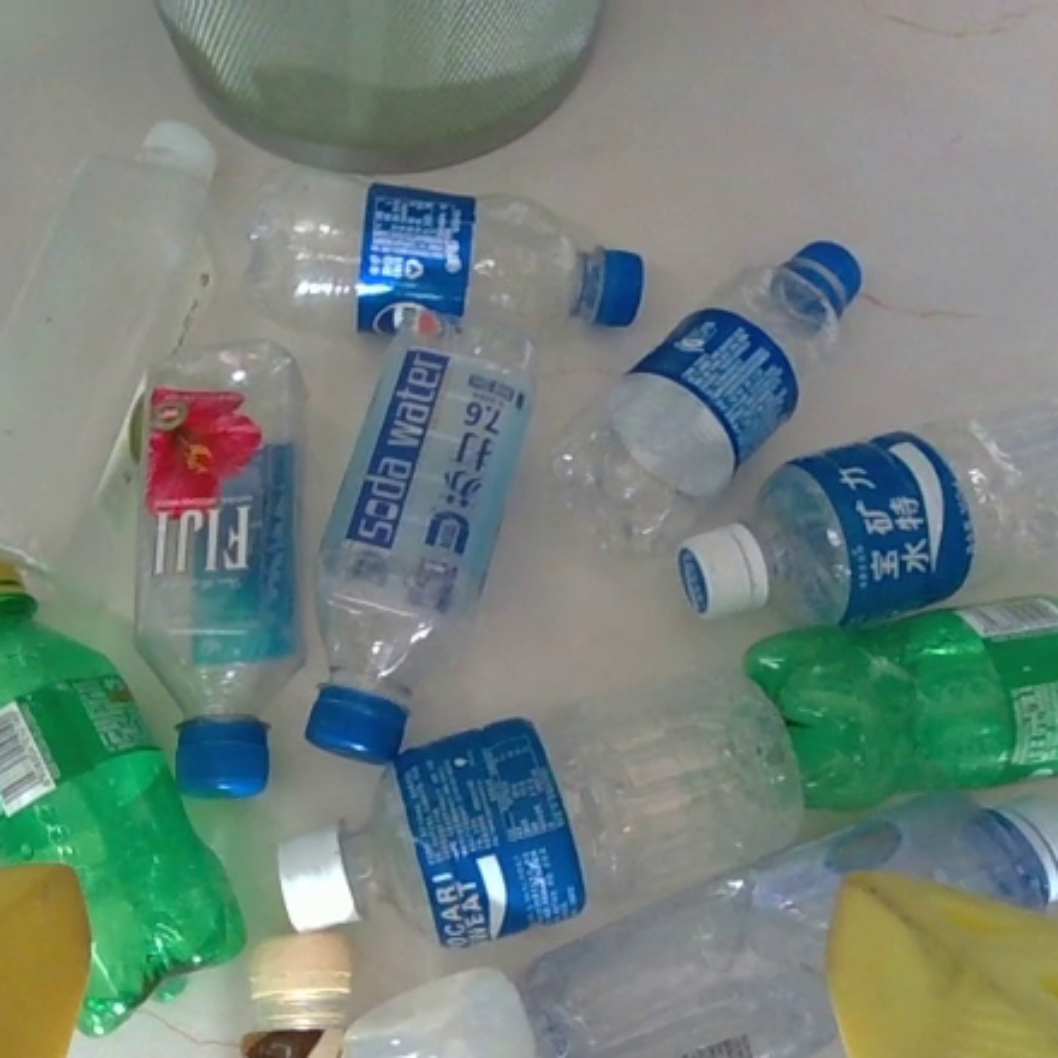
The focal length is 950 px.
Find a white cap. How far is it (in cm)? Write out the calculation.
Position in the image: (724, 571)
Endpoints: (711, 532), (736, 612)
Size in the image = √((736 - 711)² + (612 - 532)²) = 84 px
Real size ≈ 2.9 cm
Depth = focal length × real size / size in the image = 950 × 2.9 / 84 = 32.8 cm
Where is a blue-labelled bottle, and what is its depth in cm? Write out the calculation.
Position in the image: (643, 458)
Endpoints: (666, 339), (766, 439)
Size in the image = √((766 - 666)² + (439 - 339)²) = 141 px
Real size ≈ 5.1 cm
Depth = focal length × real size / size in the image = 950 × 5.1 / 141 = 34.4 cm
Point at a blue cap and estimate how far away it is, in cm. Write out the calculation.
Position in the image: (361, 727)
Endpoints: (312, 713), (403, 736)
Size in the image = √((403 - 312)² + (736 - 713)²) = 94 px
Real size ≈ 3.1 cm
Depth = focal length × real size / size in the image = 950 × 3.1 / 94 = 31.3 cm
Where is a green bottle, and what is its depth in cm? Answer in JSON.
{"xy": [61, 775], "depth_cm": 28.3}
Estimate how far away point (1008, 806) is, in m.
0.303
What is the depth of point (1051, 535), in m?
0.318
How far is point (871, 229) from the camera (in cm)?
42.3
